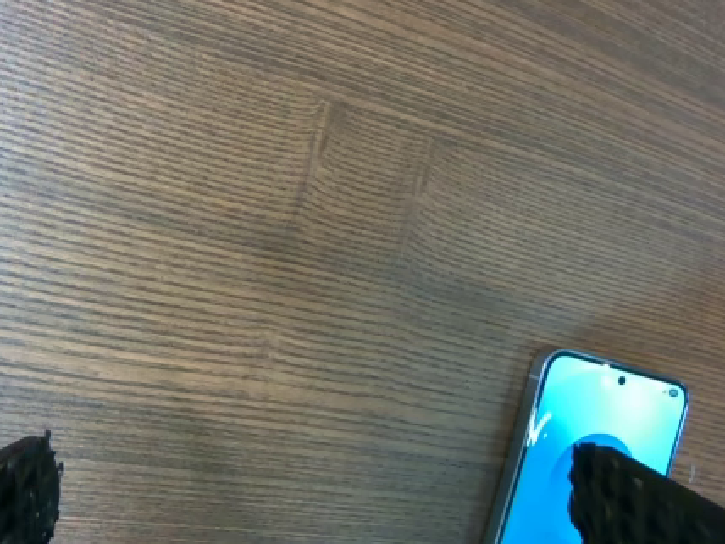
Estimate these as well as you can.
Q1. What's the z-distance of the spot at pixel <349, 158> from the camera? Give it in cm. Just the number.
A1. 17.3

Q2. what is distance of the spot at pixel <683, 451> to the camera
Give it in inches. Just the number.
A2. 9.2

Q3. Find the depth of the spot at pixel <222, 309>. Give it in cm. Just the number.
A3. 16.0

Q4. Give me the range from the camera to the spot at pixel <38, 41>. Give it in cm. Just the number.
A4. 13.9

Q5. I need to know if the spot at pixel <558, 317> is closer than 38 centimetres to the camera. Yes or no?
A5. yes

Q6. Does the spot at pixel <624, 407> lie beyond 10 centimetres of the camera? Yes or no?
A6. yes

